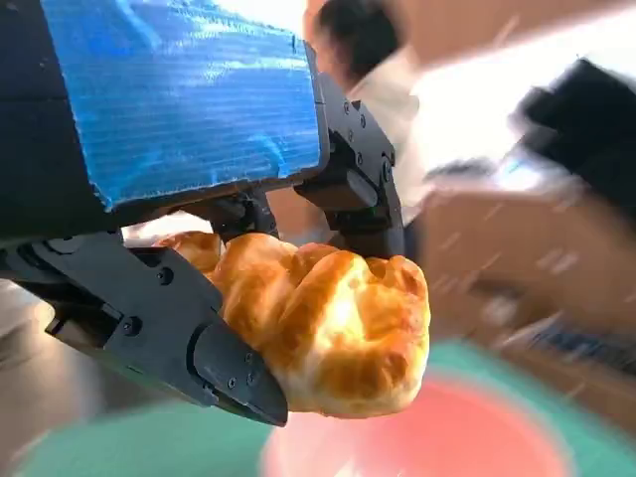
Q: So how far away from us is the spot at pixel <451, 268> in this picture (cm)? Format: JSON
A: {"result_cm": 238.6}
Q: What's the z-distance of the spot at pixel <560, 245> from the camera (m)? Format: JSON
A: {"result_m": 1.825}
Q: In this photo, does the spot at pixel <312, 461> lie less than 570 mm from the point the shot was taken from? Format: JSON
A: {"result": true}
